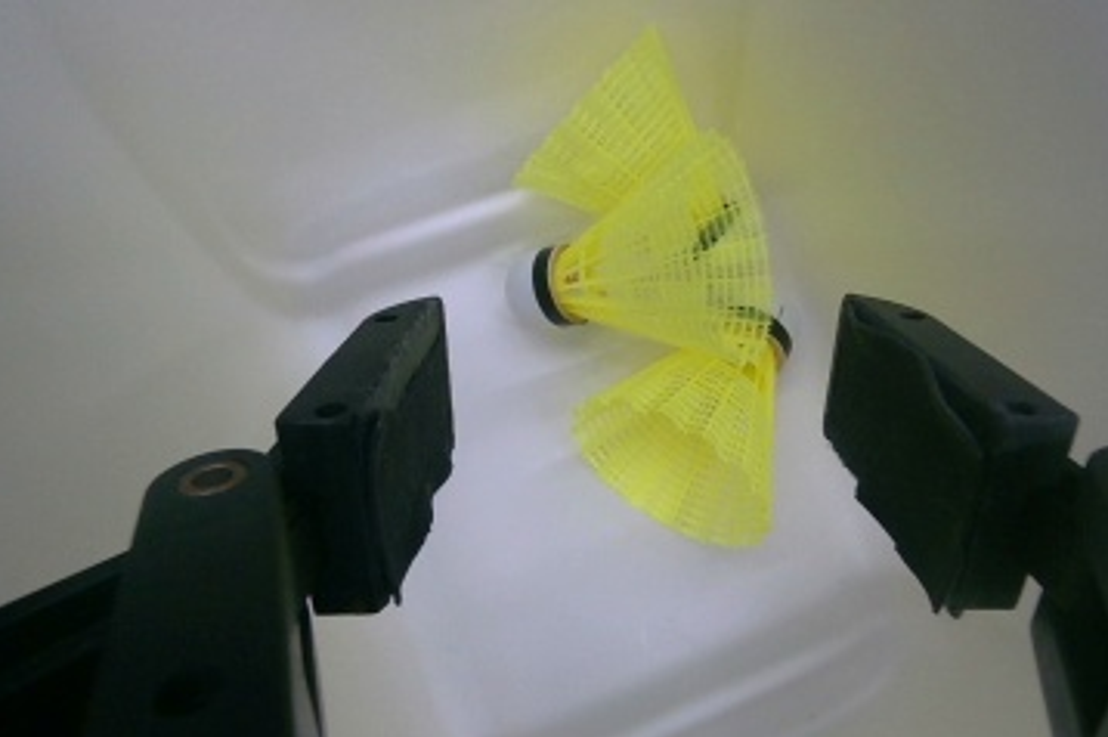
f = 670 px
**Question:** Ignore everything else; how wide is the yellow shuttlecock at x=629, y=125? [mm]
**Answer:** 31

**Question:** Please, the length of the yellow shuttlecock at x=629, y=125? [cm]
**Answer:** 5.0

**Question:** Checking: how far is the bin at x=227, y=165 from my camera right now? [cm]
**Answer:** 19.2

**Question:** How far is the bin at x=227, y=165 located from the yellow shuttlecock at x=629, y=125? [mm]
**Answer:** 117

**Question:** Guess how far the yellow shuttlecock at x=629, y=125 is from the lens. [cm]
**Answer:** 19.7

